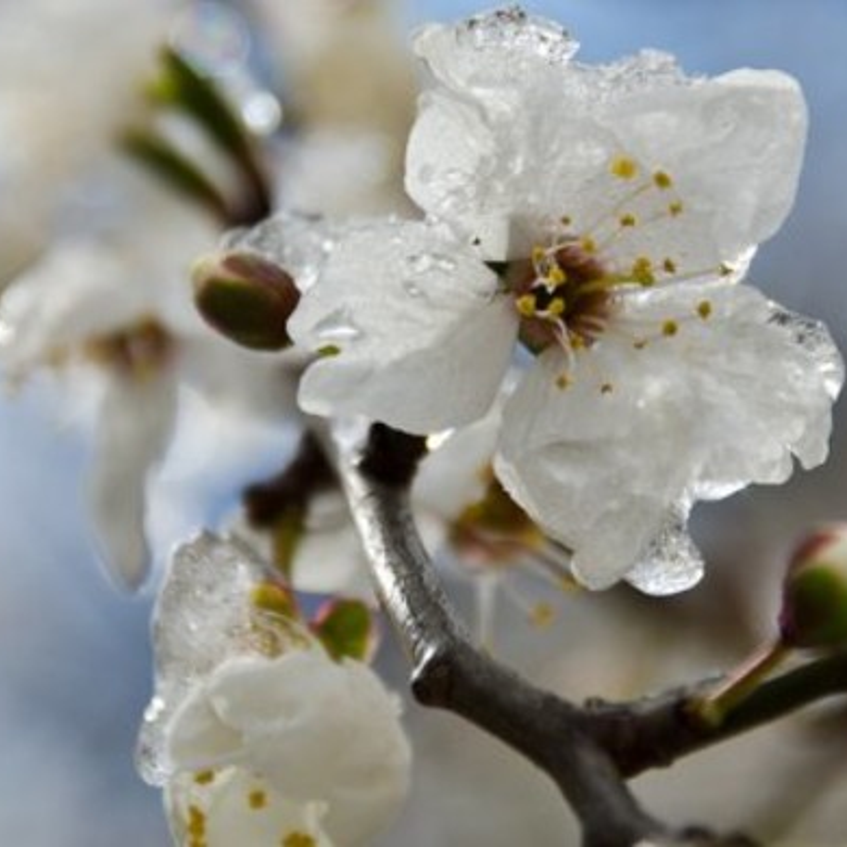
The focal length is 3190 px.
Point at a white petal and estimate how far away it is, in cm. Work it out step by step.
Pixel: (665, 422)
Opposite edges: (526, 509), (822, 326)
Apparent size = sqrt((822 - 526)^2 + (509 - 326)^2) = 348 px
Real size: about 1.4 cm
Depth = focal length * real size / apparent size = 3190 * 1.4 / 348 = 12.8 cm
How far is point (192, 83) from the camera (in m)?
0.17
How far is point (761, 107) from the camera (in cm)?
12.7
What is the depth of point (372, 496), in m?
0.13
